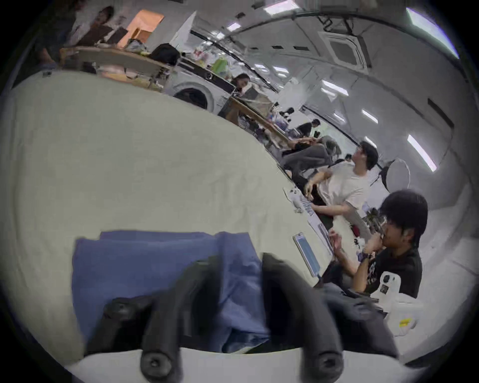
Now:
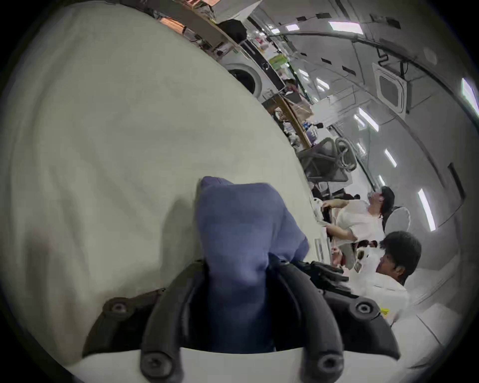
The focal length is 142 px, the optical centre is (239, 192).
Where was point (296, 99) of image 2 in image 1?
[253, 95]
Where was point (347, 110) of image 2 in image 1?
[313, 86]
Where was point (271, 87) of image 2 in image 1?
[222, 93]
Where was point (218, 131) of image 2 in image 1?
[130, 182]
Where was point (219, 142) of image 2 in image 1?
[130, 194]
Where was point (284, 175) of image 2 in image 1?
[235, 185]
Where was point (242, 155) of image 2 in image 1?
[159, 193]
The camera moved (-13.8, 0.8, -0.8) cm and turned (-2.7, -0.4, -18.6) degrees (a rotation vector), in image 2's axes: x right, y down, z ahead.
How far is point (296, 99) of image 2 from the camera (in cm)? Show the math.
Same point in image 1: (253, 95)
Lens distortion: too large to triangulate
Estimated depth ≈ 138.8 cm
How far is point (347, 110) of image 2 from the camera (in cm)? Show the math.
Same point in image 1: (313, 86)
Lens distortion: too large to triangulate
Estimated depth ≈ 470.8 cm
